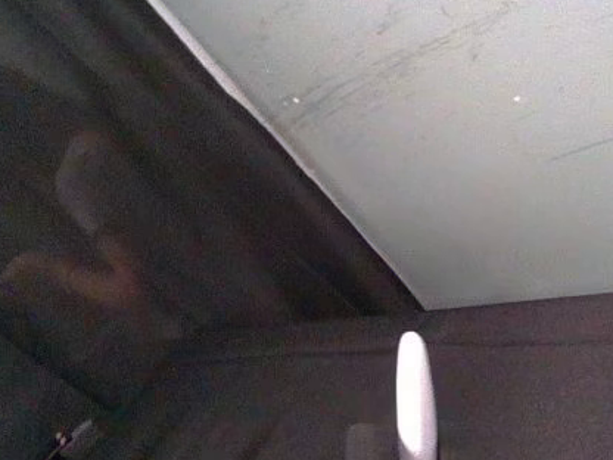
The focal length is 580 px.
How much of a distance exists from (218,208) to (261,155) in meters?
0.115

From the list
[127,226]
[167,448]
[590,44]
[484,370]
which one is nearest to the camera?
[484,370]

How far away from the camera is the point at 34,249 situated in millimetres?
900

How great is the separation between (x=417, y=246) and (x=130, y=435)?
52.0 centimetres

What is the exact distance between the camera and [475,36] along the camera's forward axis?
2.101 ft

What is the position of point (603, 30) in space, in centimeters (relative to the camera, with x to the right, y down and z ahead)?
(29.8, -20.1, 55.2)

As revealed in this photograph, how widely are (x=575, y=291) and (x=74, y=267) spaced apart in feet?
2.493

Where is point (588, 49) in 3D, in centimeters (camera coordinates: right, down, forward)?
(29.3, -18.8, 57.3)

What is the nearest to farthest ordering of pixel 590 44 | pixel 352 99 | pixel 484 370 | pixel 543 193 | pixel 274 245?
pixel 484 370
pixel 590 44
pixel 543 193
pixel 352 99
pixel 274 245

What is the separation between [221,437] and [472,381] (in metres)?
0.309

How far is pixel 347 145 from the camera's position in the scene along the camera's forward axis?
0.899 m

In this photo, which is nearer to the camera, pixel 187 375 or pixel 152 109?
pixel 187 375

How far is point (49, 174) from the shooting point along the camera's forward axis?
90.3 centimetres

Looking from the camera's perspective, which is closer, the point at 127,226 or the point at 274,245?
the point at 127,226

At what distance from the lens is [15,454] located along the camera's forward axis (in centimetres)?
88.5

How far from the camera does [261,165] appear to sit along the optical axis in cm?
96.3

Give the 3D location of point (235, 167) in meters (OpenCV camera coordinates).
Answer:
(-0.115, -0.103, 0.969)

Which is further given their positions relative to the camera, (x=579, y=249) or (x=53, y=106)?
(x=53, y=106)

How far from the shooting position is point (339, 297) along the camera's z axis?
1052mm

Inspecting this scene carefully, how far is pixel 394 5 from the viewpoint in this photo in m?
0.674

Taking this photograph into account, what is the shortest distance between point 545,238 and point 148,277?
62.2cm

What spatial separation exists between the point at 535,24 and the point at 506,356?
1.237 ft

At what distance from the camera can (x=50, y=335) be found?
2.997ft
